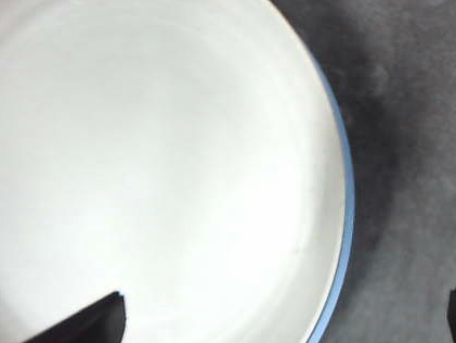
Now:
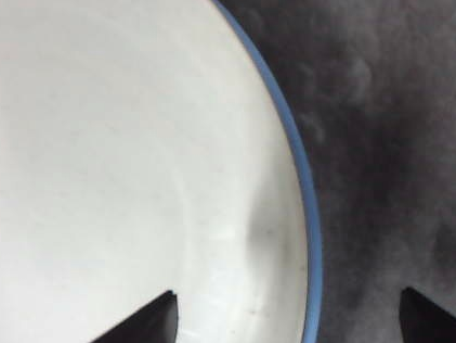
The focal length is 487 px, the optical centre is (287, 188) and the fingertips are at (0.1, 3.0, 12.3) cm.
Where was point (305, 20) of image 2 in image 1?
[340, 36]
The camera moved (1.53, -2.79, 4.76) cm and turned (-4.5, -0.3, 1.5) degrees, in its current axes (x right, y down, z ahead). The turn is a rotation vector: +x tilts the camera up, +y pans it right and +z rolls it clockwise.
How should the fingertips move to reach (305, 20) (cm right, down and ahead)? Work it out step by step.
Match in image 1: (340, 36)
Lens distortion: small
Without the rotation = (340, 36) rotated by (4.5, 0.3, -1.5) degrees = (340, -9)
Disparity in x = 340 − 305 = 35 px
Pixels from centre = 340 − 287 = 53 px
Depth = (focal length × move right − pixels from centre × move ahead) ÷ disparity = (487 × 1.53 − 53 × 4.76) ÷ 35 = (745.11 − 252.28) ÷ 35 = 492.83 ÷ 35 = 14.1 cm
Right of the camera = (x − centre x) × depth ÷ focal length = (305 − 287) × 14.1 ÷ 487 = 0.5 cm
Down from the camera = (y − centre y) × depth ÷ focal length = (20 − 188) × 14.1 ÷ 487 = -4.9 cm
Offset = (right, down, depth) − fingertips = (0.5, -4.9, 14.1) − (0.1, 3.0, 12.3) = (0.4, -7.9, 1.8) cm
Between the fingers? no
